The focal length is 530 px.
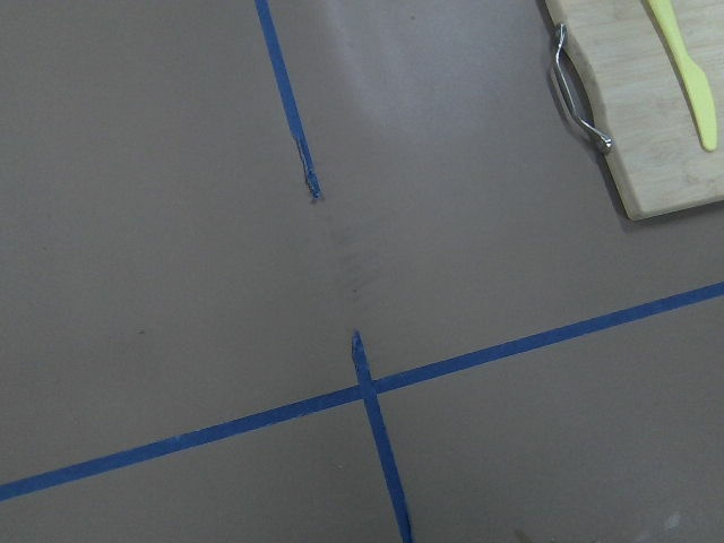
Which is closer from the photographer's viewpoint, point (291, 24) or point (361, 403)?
point (361, 403)

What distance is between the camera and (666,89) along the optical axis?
16.37 inches

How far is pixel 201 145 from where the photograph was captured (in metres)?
0.40

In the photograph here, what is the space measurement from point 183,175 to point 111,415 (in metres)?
0.18

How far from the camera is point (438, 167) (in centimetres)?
41.4

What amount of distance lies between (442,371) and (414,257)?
0.09m

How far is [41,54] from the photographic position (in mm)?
410

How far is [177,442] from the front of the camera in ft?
1.18

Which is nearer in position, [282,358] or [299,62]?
[282,358]

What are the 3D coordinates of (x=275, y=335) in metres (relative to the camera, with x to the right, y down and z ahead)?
(-0.063, 0.044, 0.378)

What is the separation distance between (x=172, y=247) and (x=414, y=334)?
0.619 ft

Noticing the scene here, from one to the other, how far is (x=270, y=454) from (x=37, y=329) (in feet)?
0.61

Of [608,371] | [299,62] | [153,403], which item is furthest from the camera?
[299,62]

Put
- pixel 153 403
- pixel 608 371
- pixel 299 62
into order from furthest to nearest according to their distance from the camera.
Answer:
pixel 299 62, pixel 608 371, pixel 153 403

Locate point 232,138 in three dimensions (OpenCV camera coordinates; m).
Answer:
(-0.100, -0.105, 0.407)

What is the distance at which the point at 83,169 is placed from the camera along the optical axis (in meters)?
0.39

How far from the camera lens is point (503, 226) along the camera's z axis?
1.338ft

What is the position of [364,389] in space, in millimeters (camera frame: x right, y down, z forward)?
(2, 82, 375)

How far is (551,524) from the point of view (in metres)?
0.37

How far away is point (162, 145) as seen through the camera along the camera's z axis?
0.40m

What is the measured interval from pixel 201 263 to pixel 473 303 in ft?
0.67

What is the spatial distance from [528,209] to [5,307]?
1.282 feet

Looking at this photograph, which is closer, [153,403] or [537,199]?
[153,403]
